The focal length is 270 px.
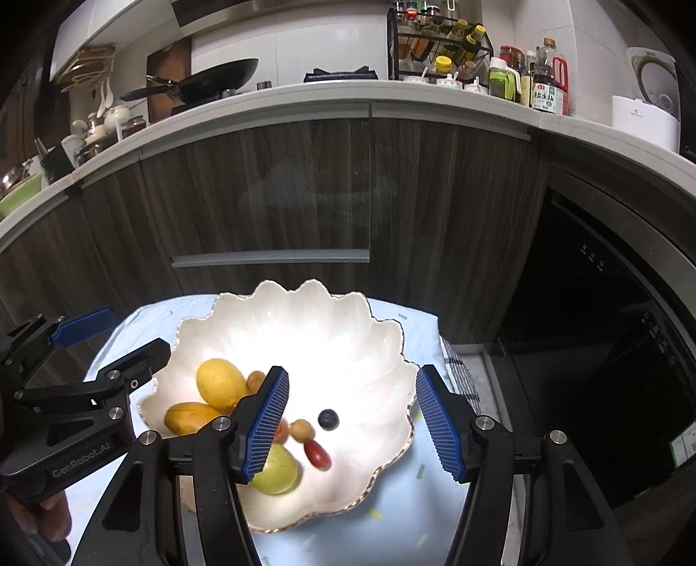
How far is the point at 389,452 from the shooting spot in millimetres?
185

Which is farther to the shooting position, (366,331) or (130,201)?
(130,201)

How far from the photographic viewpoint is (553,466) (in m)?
0.049

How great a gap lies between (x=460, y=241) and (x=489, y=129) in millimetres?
279

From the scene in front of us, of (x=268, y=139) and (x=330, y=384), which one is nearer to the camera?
(x=330, y=384)

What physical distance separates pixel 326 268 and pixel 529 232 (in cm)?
52.1

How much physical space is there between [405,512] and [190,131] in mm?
746

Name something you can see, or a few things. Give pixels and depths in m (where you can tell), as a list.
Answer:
- blueberry [327,420]: 0.246 m
- lemon [220,383]: 0.235 m
- small brown fruit [255,380]
- small tan fruit [302,429]: 0.229 m
- white scalloped bowl [348,330]: 0.312 m
- red grape tomato [317,454]: 0.213 m

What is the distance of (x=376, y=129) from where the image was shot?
1.482ft

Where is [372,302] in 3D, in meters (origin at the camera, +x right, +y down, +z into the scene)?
(0.030, 0.003, 0.398)

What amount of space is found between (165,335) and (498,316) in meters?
0.823

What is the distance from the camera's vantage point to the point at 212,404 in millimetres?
232

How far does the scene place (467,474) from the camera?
2.39 inches

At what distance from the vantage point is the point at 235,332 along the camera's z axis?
1.055ft

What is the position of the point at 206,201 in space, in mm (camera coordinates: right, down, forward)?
(-353, -240, 552)

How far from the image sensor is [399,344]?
0.263 meters

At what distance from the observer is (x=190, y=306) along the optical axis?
40.7cm
